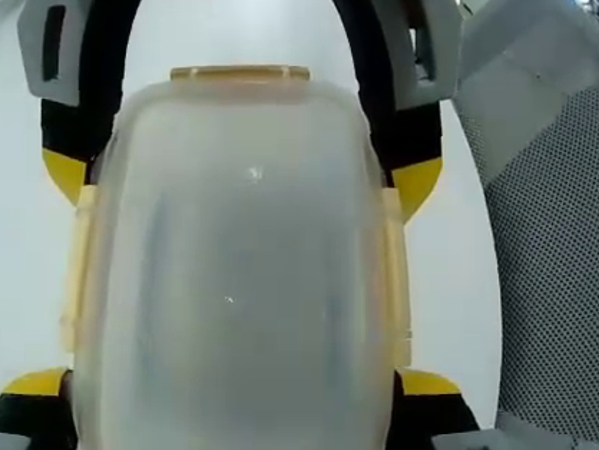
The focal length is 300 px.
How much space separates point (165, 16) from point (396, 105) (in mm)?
292

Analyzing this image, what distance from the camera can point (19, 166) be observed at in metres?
0.17

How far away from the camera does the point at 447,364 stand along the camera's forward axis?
16.0 centimetres

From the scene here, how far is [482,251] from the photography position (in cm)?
19.0

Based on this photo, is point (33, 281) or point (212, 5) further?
point (212, 5)

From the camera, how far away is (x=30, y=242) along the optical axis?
148mm

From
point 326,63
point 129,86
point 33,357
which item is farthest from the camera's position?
point 326,63

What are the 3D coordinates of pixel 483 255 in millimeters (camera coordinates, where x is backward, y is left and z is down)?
(-189, -134, 21)

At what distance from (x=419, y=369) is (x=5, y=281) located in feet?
0.93

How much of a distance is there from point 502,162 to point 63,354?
1.210ft

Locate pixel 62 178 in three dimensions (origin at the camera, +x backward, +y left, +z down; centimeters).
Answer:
(-9.5, 9.5, -2.0)

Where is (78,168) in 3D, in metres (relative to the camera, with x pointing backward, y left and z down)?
(-0.092, 0.083, -0.023)

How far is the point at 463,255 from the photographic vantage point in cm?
18.7

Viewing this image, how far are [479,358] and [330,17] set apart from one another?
1.073ft

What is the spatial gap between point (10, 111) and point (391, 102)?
1.099ft

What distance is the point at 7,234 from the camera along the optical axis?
14.6 centimetres

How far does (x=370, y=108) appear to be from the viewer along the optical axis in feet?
0.29

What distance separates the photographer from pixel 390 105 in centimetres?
8.3

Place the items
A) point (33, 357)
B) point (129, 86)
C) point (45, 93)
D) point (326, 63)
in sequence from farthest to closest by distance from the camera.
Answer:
point (326, 63), point (129, 86), point (33, 357), point (45, 93)

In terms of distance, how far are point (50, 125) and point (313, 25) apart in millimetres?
261

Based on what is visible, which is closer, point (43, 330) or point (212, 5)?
point (43, 330)

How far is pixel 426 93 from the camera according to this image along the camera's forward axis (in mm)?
79

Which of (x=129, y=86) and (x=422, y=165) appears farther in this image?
(x=129, y=86)
